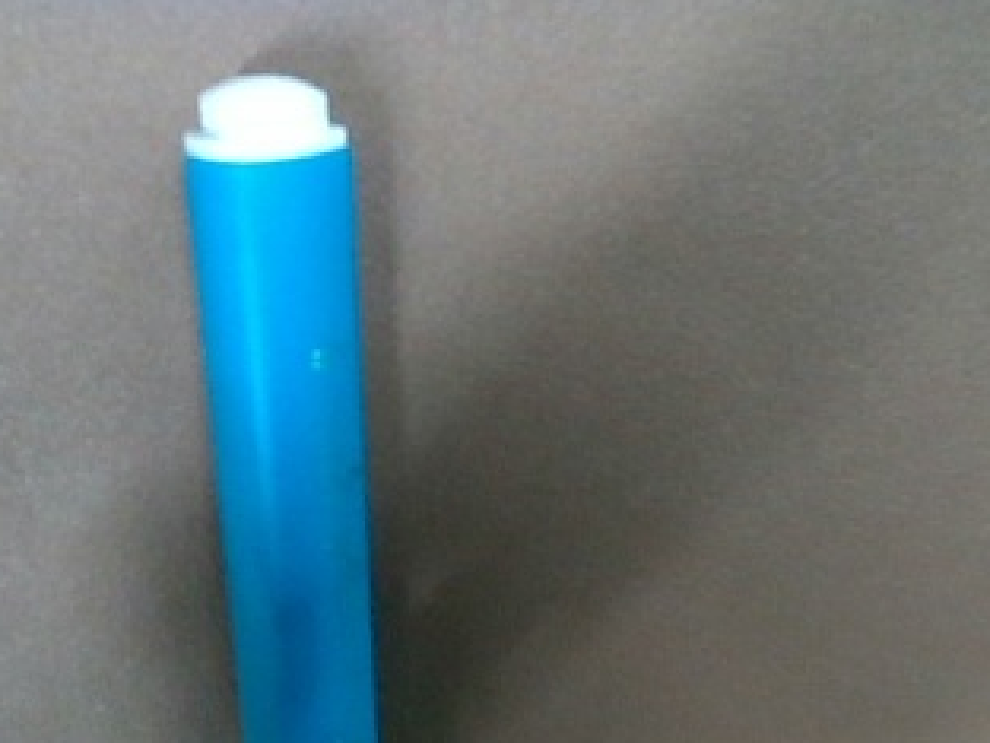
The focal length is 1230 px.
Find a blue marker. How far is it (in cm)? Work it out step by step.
Pixel: (287, 557)
Endpoints: (232, 627), (369, 619)
Apparent size = sqrt((369 - 232)**2 + (627 - 619)**2) = 137 px
Actual size ~ 1.4 cm
Distance from the camera = focal length * actual size / apparent size = 1230 * 1.4 / 137 = 12.6 cm
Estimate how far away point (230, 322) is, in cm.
11.3
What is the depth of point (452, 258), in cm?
12.6
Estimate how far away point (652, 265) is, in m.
0.13
